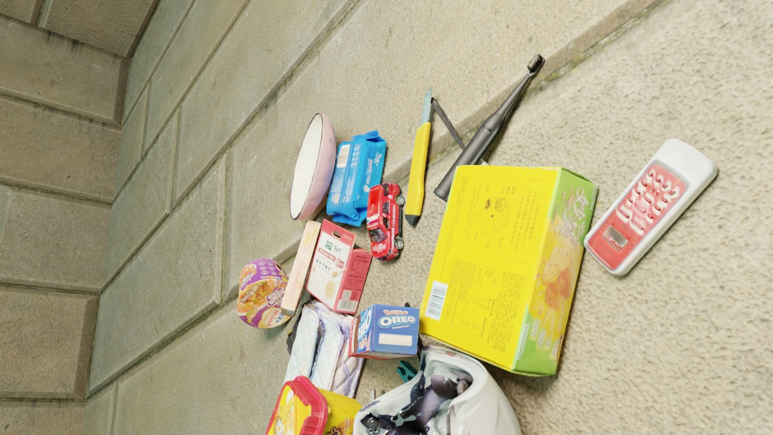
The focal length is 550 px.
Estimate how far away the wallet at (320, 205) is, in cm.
104.8
